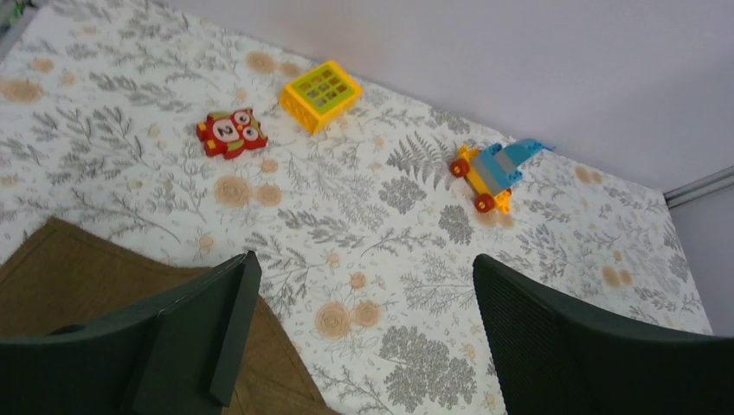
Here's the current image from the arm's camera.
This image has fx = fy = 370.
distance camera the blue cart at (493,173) About 0.528 meters
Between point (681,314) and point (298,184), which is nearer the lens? Point (298,184)
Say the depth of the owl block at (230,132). About 0.423 meters
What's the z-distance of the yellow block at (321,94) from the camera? About 0.483 meters
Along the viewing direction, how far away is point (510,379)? About 0.108 meters
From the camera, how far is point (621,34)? About 0.482 meters
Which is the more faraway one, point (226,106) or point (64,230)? Point (226,106)
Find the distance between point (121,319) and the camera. About 0.080 meters
